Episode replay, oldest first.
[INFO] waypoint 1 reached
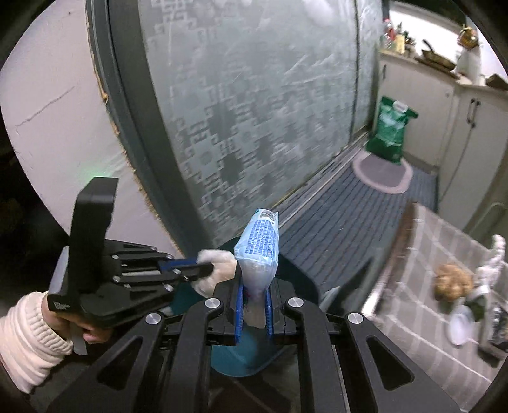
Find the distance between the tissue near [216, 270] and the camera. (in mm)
216

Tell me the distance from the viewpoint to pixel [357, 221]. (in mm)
746

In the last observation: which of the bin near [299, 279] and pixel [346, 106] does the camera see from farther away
pixel [346, 106]

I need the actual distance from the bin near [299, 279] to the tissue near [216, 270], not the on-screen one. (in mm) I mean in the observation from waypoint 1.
189

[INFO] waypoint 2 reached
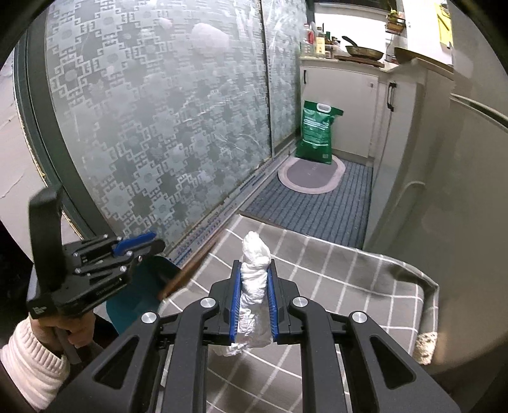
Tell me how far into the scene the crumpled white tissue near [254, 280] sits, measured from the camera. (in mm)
105

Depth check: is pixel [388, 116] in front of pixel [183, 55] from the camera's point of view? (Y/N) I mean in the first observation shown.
N.

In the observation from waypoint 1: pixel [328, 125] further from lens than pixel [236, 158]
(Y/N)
Y.

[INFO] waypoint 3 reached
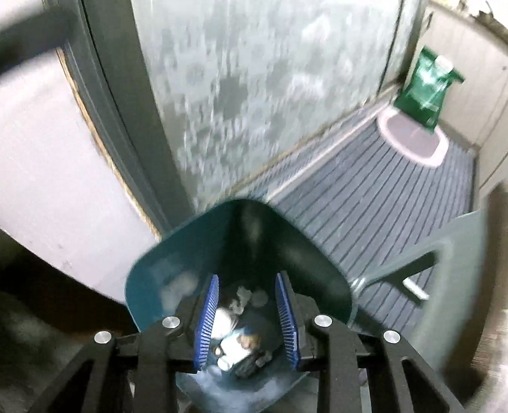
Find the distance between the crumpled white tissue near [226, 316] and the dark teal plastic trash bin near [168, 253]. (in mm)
255

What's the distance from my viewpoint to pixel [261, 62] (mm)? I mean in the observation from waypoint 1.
323

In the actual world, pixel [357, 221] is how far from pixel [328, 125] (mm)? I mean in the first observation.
413

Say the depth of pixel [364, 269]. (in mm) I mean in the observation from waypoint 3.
542

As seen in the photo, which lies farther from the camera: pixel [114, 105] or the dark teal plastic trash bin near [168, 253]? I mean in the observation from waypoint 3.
dark teal plastic trash bin near [168, 253]

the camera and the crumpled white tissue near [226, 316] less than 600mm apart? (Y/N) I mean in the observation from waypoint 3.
Y.

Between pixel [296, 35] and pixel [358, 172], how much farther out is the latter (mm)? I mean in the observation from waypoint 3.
415

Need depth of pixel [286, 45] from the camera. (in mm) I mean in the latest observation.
322

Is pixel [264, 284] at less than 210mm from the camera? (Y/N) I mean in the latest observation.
N.

